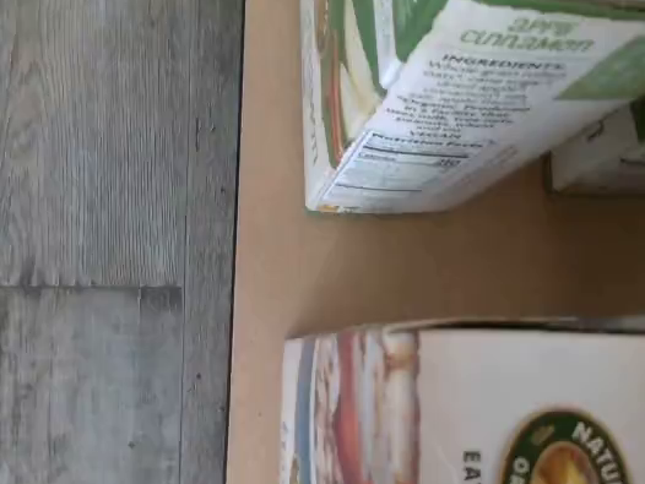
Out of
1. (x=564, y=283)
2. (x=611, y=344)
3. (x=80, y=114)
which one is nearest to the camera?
(x=611, y=344)

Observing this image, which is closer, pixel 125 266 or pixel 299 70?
pixel 299 70

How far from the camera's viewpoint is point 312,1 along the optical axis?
0.906 ft

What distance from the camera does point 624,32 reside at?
5.49 inches

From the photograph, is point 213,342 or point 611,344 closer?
point 611,344

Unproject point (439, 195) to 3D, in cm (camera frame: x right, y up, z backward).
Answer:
(4.5, 1.8, -28.7)

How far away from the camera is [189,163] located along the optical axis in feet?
1.329

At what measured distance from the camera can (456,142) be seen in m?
0.209

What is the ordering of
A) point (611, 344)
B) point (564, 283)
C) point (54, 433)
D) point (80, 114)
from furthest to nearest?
point (80, 114)
point (54, 433)
point (564, 283)
point (611, 344)

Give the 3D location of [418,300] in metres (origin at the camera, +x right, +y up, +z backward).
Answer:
(0.042, -0.026, -0.324)

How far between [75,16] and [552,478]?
1.243 feet

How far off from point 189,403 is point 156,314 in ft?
0.164

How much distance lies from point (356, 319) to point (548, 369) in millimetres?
205

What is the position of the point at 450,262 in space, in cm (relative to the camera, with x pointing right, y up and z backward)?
(5.7, -0.9, -32.8)

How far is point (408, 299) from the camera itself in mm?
323

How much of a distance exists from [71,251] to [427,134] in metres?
0.250

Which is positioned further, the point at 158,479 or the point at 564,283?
the point at 158,479

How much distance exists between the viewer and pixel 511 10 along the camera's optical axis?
0.132 metres

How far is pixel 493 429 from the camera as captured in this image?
0.114 metres

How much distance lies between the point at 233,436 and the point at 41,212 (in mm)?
169

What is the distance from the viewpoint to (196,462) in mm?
380

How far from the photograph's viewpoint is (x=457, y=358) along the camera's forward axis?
115 mm

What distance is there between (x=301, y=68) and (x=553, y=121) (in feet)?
0.534
